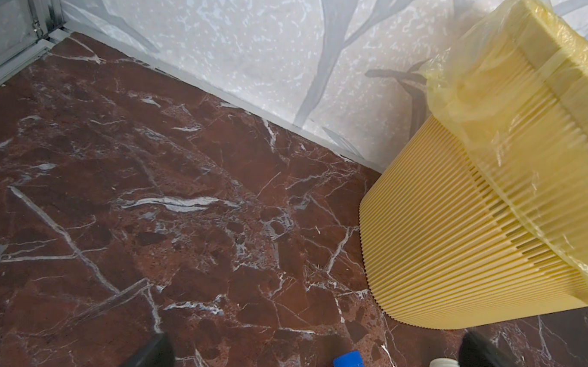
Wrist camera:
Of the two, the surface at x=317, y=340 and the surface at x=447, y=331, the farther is the surface at x=447, y=331.
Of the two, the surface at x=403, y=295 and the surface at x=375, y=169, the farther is the surface at x=375, y=169.
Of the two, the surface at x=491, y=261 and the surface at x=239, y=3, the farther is the surface at x=239, y=3.
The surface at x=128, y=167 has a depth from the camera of 35.2 centimetres.
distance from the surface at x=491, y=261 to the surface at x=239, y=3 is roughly 41.6 centimetres
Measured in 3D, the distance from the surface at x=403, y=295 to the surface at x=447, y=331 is 13.0 centimetres.
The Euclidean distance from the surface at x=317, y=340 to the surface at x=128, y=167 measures 28.4 centimetres.
